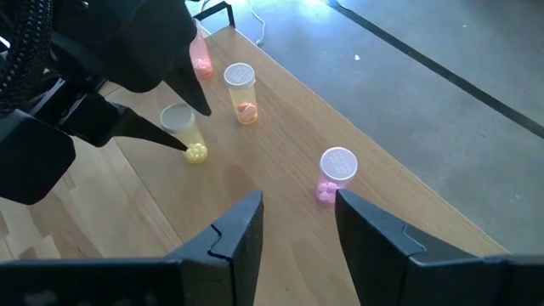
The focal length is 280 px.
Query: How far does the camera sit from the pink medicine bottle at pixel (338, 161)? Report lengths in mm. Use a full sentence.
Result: The camera sees the pink medicine bottle at pixel (338, 161) at a depth of 198 millimetres.
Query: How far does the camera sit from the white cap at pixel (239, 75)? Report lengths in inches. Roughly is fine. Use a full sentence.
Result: In this image, the depth of the white cap at pixel (239, 75) is roughly 9 inches.
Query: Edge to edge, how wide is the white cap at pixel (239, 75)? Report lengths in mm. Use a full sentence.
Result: From the image, the width of the white cap at pixel (239, 75) is estimated at 27 millimetres.
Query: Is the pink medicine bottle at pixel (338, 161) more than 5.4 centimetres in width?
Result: no
